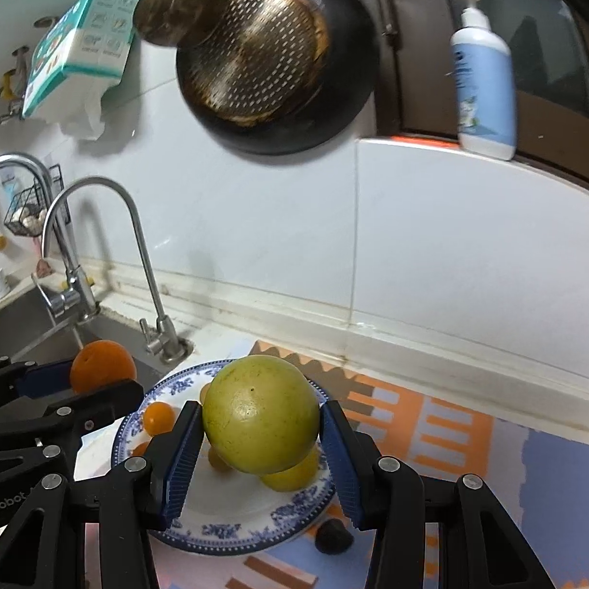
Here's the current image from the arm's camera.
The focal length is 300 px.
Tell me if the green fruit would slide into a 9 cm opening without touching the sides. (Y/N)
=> Y
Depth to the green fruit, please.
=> Approx. 9.8 cm
